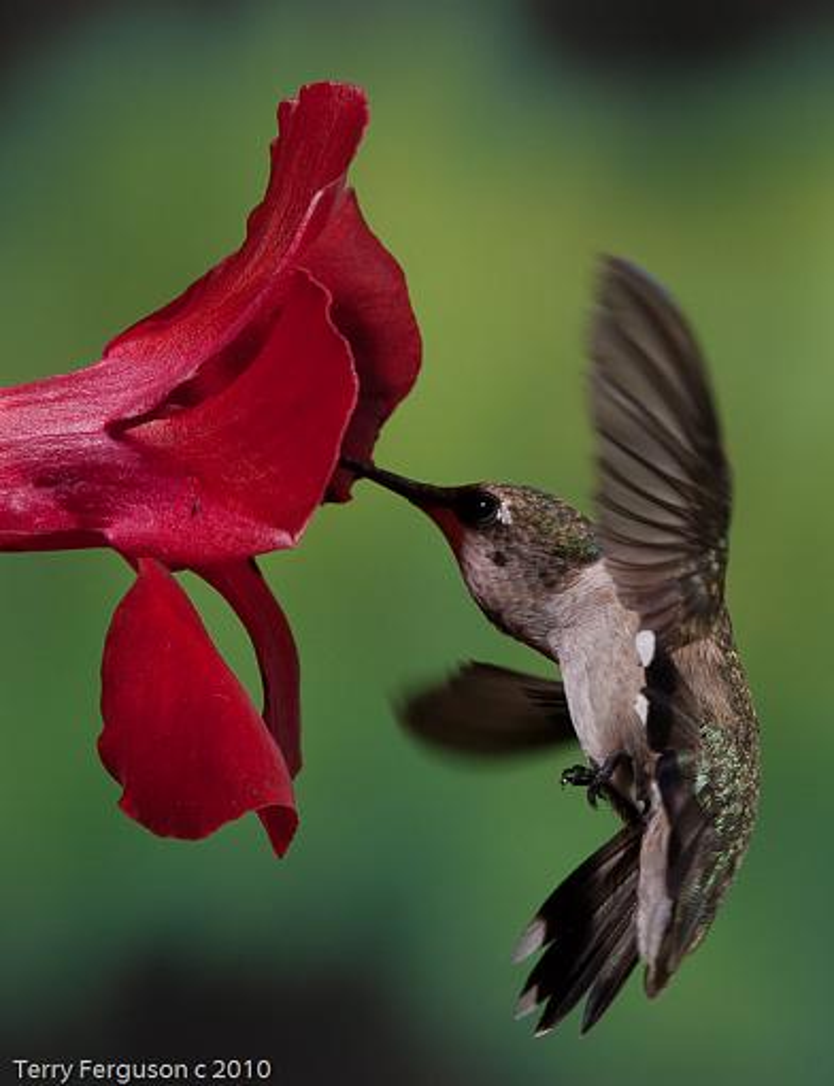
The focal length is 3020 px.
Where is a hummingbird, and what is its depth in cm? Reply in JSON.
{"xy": [618, 654], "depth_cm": 37.7}
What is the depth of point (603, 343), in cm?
33.4
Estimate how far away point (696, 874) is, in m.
0.377
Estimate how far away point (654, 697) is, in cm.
37.4
